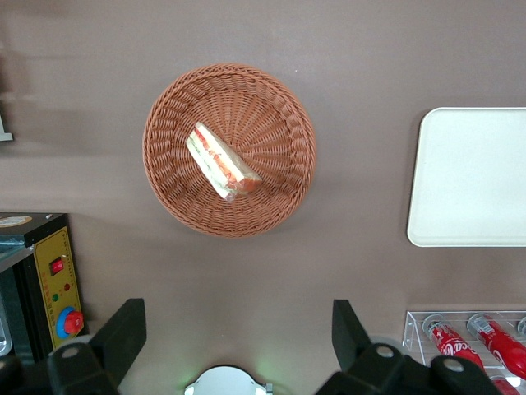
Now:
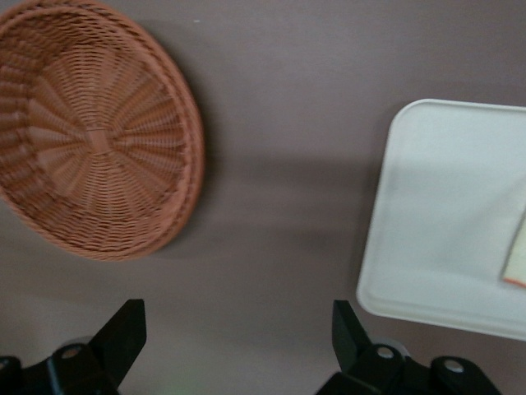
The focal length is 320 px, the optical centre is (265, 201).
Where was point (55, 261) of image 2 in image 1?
[181, 250]
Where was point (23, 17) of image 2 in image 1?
[196, 78]
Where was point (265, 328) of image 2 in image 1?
[344, 273]
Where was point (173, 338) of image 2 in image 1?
[276, 295]
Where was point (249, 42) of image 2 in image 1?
[331, 81]
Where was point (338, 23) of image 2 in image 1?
[385, 67]
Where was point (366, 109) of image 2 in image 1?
[405, 117]
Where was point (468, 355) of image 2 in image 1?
[477, 266]
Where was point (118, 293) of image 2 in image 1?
[233, 267]
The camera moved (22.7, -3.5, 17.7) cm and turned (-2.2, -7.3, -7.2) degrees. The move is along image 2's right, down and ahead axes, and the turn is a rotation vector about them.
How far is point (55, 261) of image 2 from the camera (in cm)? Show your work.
Same point in image 1: (181, 250)
Lens distortion: small
With the camera's turn undone = (181, 250) rotated by (2.2, 7.3, 7.2) degrees = (219, 228)
Parallax in x = 219 - 55 = 164 px
Pixels from centre = 219 - 265 = -46 px
Depth = (focal length · move right - pixels from centre · move ahead) / parallax = (320 · 22.7 - (-46) · 17.7) / 164 = (7264 - (-814.2)) / 164 = 8078.2 / 164 = 49.3 cm
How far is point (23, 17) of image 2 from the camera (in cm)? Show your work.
Same point in image 1: (196, 78)
Lens distortion: small
With the camera's turn undone = (196, 78) rotated by (2.2, 7.3, 7.2) degrees = (253, 61)
Parallax in x = 253 - 23 = 230 px
Pixels from centre = 253 - 265 = -12 px
Depth = (focal length · move right - pixels from centre · move ahead) / parallax = (320 · 22.7 - (-12) · 17.7) / 230 = (7264 - (-212.4)) / 230 = 7476.4 / 230 = 32.5 cm
